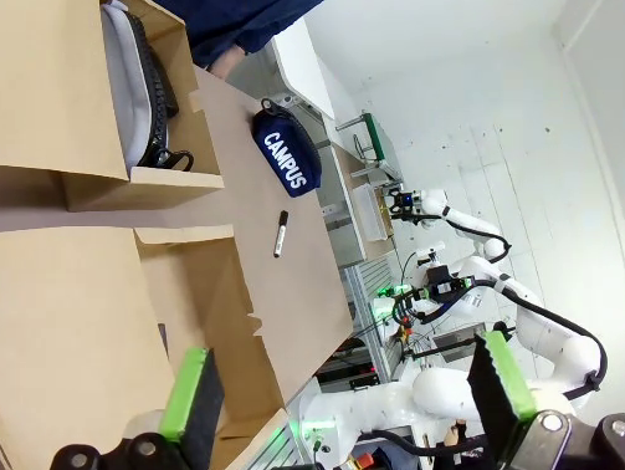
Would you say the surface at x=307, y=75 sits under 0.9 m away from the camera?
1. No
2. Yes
1
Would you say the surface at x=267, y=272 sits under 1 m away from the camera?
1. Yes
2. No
1
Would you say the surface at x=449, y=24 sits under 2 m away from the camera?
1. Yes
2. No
2
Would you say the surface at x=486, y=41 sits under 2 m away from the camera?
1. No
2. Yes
1
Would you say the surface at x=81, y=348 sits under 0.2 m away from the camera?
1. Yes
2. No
2
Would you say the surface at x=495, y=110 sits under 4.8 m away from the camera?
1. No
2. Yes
2
